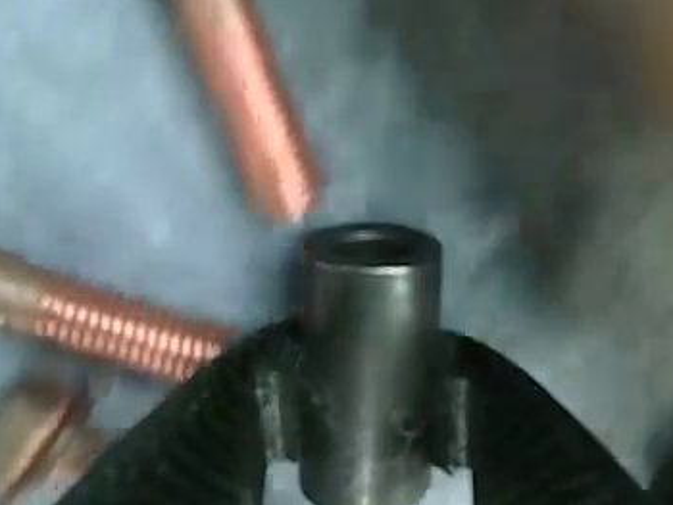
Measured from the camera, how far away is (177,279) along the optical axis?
0.383 feet

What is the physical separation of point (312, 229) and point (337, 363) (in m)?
0.019

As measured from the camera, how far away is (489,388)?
0.105 metres

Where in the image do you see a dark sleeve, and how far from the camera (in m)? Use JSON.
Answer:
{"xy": [368, 294], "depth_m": 0.098}

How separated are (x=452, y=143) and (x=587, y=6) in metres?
0.023

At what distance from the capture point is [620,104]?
4.09 inches

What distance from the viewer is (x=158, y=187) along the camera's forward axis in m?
0.111

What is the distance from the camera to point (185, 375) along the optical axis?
12.0 centimetres

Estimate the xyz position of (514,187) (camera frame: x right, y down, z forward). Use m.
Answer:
(0.023, -0.008, 0.109)

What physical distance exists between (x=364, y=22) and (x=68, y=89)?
0.037m

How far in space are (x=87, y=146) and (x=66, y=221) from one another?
0.011 meters

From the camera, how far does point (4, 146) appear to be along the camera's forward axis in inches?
4.34

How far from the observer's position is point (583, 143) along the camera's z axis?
0.348 ft

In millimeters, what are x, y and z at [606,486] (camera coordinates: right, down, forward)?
(28, 25, 92)

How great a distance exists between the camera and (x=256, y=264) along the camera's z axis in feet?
0.378
